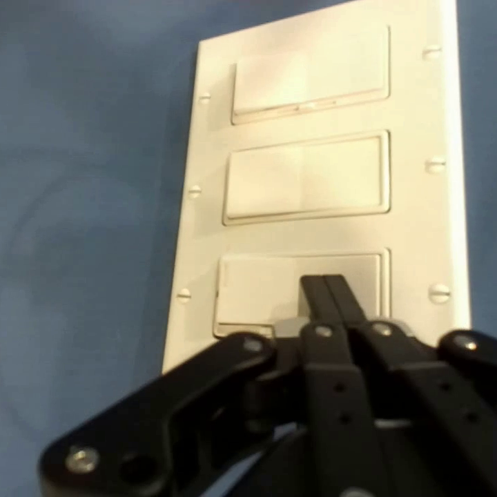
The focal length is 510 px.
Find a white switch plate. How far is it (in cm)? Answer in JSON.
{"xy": [417, 227], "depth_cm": 17.1}
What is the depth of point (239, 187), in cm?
20.4
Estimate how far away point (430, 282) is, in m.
0.164
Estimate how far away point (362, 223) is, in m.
0.178
